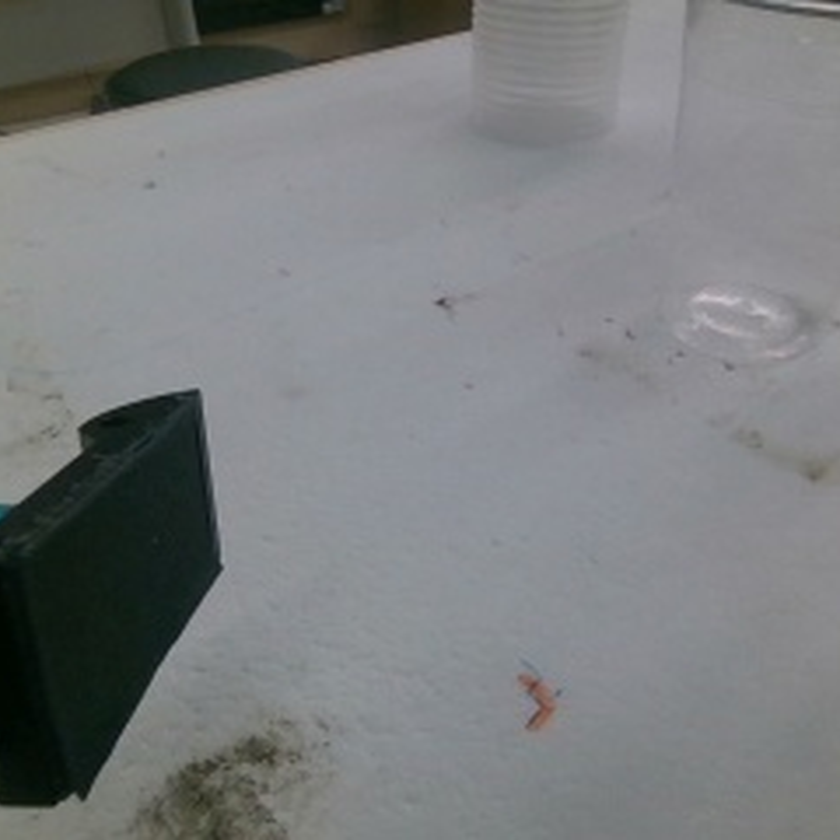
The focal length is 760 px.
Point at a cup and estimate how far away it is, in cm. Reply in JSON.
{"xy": [547, 43], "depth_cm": 32.0}
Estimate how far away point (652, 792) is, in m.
0.121
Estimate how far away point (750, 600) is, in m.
0.152
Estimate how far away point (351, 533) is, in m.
0.164
